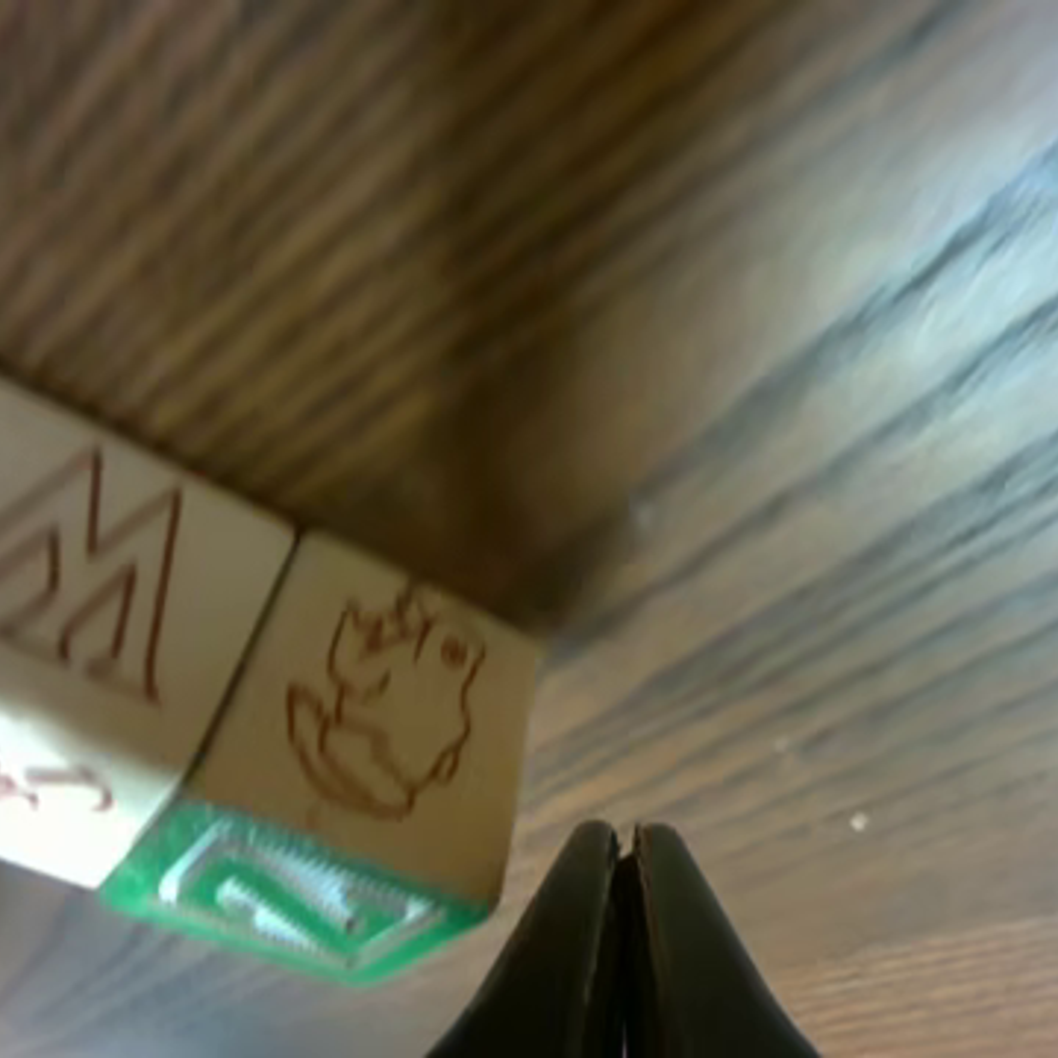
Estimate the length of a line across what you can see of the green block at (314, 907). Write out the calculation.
Physical size ≈ 2.8 cm
Edge pixels: (137, 848), (435, 948)
Size in the image = √((435 - 137)² + (948 - 848)²) = 314 px
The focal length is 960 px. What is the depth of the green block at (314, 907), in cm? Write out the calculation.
Distance = focal length · physical size / size in the image = 960 · 2.8 / 314 = 8.6 cm
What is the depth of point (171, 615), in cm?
8.2
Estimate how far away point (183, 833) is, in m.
0.079
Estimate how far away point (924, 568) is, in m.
0.095
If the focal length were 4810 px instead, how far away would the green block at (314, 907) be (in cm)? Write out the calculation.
Distance = focal length · physical size / size in the image = 4810 · 2.8 / 314 = 42.9 cm
